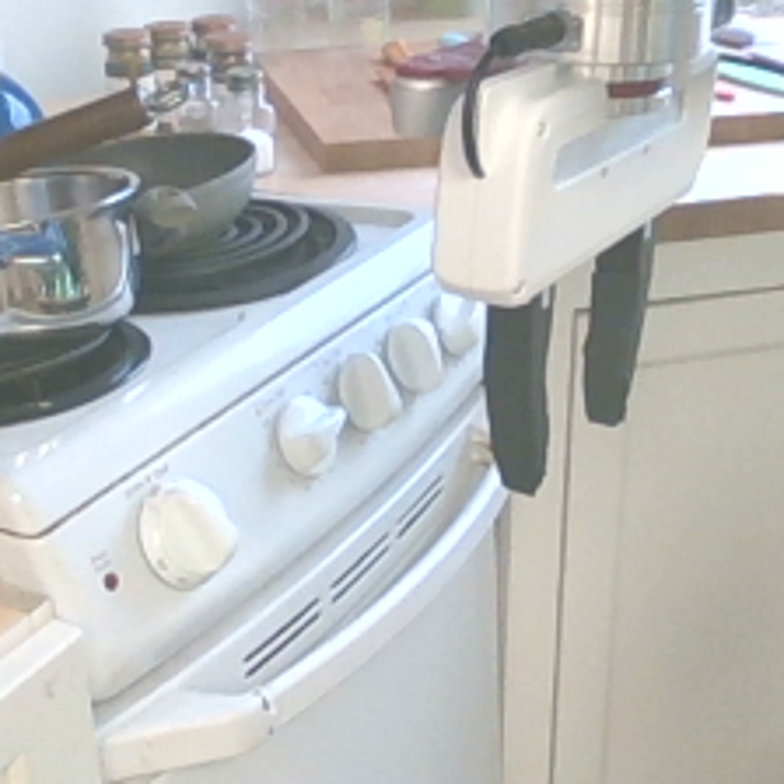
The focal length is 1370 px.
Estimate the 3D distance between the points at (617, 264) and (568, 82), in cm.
14.1
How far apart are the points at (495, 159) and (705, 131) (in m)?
0.19
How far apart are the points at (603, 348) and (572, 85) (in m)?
0.17
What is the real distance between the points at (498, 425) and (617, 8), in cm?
17.3
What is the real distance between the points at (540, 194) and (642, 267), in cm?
14.3
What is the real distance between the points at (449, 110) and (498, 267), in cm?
5.9
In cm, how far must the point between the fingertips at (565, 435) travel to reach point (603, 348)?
4.9
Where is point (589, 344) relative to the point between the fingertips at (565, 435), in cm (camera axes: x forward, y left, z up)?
2.4, -1.6, 4.1
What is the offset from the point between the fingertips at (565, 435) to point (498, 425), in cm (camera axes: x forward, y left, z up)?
-4.3, 3.6, 0.7
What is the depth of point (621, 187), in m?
0.56
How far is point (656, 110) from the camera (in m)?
0.58
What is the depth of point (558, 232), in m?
0.51
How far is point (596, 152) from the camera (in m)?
0.53
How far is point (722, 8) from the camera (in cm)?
57.0
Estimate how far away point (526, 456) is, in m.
0.57
